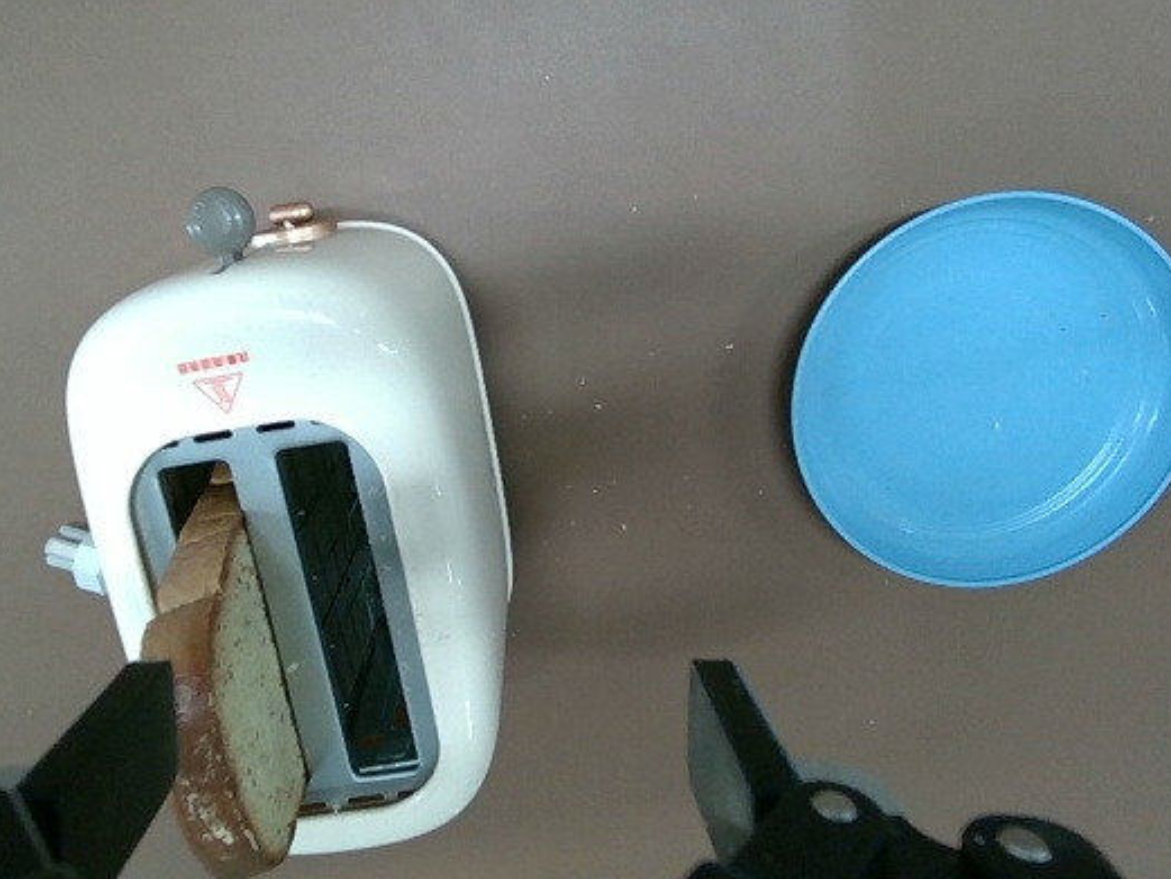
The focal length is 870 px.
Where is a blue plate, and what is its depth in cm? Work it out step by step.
Location: (1001, 378)
Edge pixels: (996, 194), (996, 583)
Span in the image = 583 − 194 = 389 px
Actual span ≈ 19.7 cm
Distance = focal length × actual span ÷ span in the image = 870 × 19.7 ÷ 389 = 44.1 cm
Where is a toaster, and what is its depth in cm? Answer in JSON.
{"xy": [306, 360], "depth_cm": 27.9}
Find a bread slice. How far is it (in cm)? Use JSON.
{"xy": [241, 783], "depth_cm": 25.5}
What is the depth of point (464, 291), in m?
0.439
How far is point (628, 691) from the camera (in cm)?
48.5
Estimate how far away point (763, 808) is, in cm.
11.1
